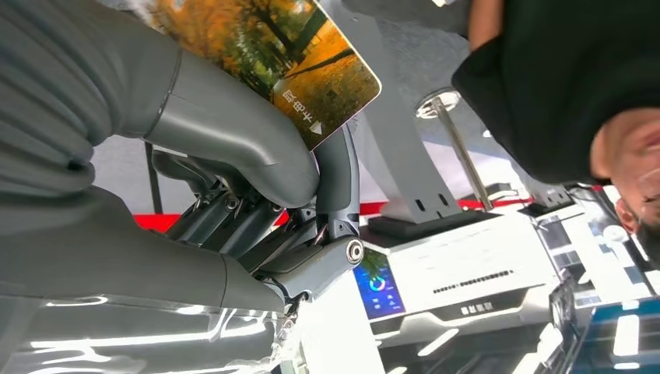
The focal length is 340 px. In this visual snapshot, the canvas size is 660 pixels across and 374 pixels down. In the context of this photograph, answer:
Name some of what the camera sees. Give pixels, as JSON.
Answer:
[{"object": "card", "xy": [265, 58]}]

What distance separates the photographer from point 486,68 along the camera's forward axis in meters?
0.65
